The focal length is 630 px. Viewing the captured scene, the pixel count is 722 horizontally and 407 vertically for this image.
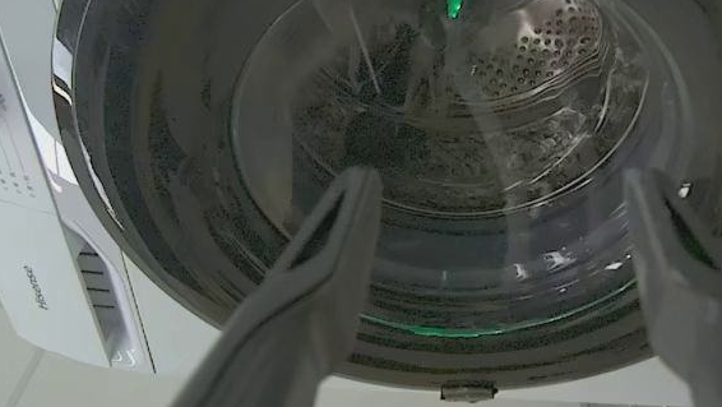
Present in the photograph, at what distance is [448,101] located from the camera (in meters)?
0.45

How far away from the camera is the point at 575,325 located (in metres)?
0.49

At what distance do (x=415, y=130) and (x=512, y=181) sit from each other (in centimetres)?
9.0

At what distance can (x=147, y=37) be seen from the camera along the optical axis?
35.3 cm

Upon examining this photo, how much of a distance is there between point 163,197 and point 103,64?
9.7 centimetres

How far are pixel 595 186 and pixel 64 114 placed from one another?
0.36 m

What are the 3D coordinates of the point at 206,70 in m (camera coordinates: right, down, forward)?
(-0.085, -0.075, 0.371)

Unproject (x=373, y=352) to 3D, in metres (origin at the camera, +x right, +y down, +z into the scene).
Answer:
(0.011, 0.121, 0.535)

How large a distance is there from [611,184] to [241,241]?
275 millimetres

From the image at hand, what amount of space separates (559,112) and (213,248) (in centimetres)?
26.2

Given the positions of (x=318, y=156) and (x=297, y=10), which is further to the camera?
(x=318, y=156)

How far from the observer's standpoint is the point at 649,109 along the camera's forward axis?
395mm

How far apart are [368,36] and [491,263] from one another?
0.23 m

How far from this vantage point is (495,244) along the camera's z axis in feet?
1.72

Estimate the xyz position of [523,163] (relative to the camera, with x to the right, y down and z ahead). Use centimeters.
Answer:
(12.5, -3.1, 48.1)

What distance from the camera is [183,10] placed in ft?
1.11

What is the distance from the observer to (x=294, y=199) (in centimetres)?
49.0

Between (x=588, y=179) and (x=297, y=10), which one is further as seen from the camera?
(x=588, y=179)

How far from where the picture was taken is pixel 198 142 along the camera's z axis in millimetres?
411

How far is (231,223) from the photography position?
18.34 inches
